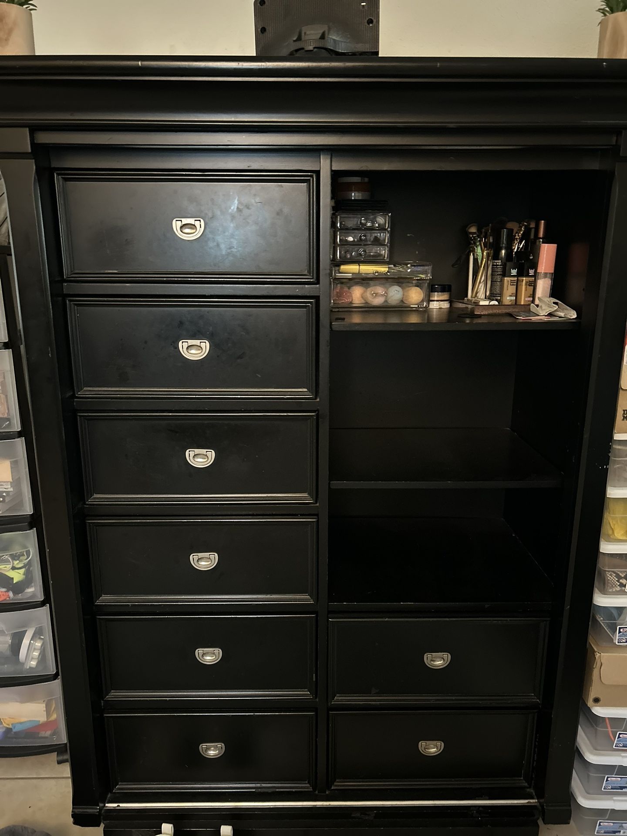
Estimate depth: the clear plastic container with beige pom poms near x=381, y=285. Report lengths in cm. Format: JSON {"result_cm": 153}
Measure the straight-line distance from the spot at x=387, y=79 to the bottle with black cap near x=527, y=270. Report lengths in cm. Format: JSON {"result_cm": 47}
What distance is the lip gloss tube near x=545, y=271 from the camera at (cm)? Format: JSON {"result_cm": 149}
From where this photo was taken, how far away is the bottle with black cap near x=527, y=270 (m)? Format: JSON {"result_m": 1.53}
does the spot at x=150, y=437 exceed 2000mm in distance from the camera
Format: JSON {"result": false}
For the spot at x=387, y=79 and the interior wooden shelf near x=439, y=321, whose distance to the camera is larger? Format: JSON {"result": "interior wooden shelf near x=439, y=321"}
